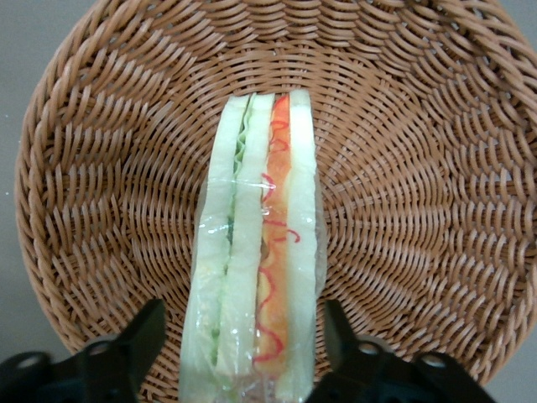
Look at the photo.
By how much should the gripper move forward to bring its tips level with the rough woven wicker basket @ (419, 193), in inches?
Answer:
2.0 in or so.
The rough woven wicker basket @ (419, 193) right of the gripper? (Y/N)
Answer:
Y.
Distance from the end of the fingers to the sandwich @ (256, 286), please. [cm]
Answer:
About 4.6 cm.
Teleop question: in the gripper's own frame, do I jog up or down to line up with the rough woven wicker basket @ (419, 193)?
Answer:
Shift up.
